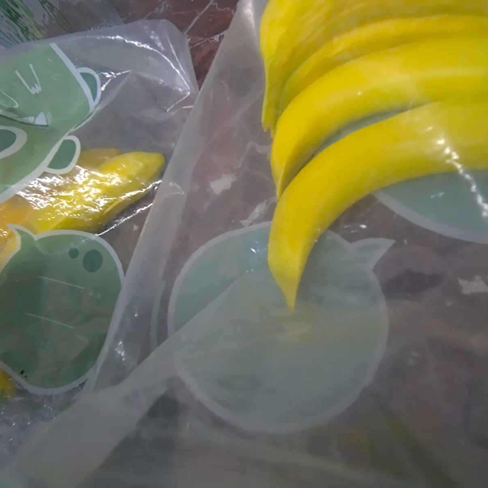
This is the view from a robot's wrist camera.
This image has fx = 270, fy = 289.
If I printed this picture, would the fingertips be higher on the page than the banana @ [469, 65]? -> no
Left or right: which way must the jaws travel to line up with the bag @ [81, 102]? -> left
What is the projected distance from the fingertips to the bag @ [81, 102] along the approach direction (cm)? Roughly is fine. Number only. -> 18
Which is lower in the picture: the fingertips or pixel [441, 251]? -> the fingertips
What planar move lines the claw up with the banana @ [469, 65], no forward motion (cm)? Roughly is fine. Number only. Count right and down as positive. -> (8, -10)
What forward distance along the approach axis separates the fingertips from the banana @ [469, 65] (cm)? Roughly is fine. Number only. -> 7
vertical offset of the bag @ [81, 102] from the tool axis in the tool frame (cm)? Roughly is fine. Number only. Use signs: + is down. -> -9
